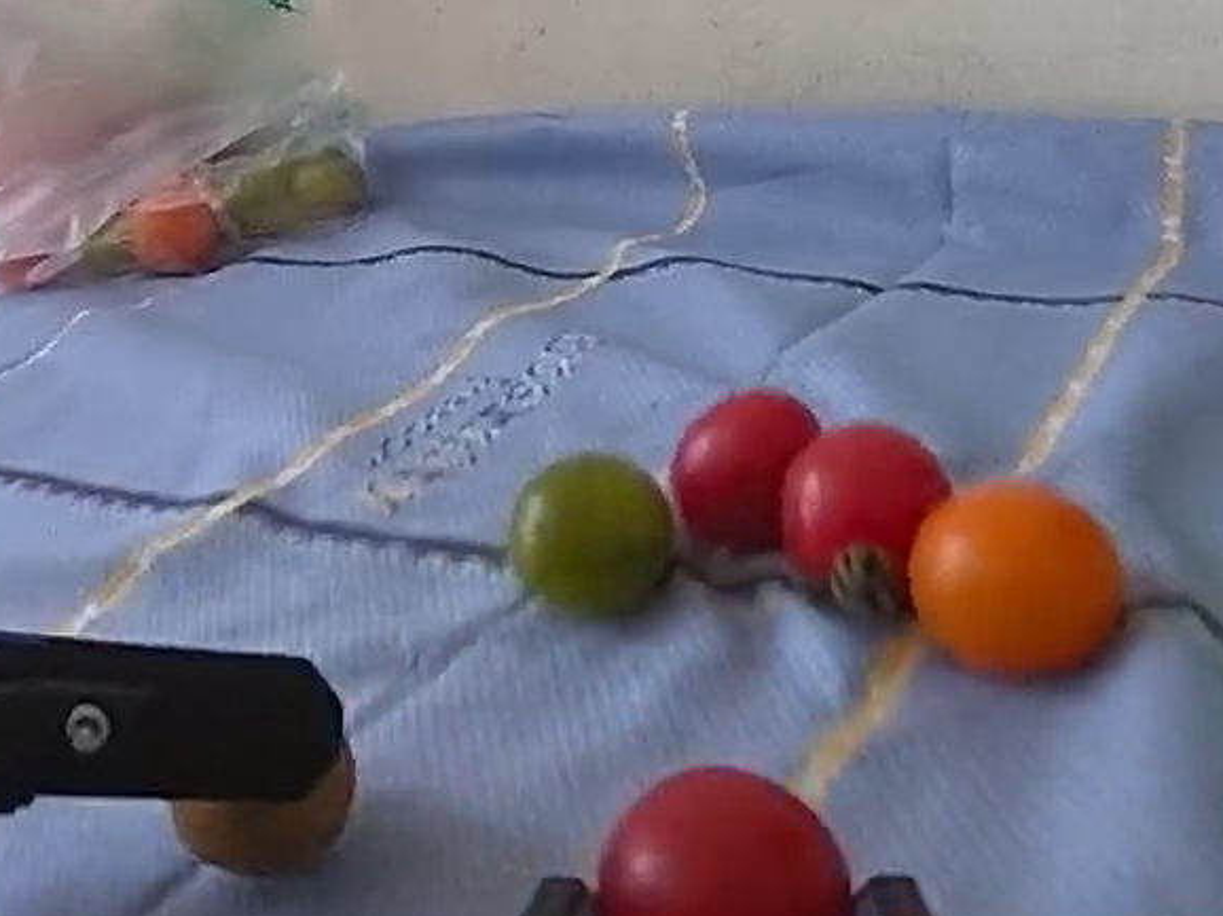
Input: Find a red tomato. Give the pixel, then the depth in centimetres.
Output: (726, 891), 13.9 cm
Input: Locate an orange tomato and estimate the distance from the camera (centimetres).
Output: (1018, 578), 22.5 cm
Input: Tell me if the green tomato at (595, 532) is wider than 1 cm.
Output: Yep.
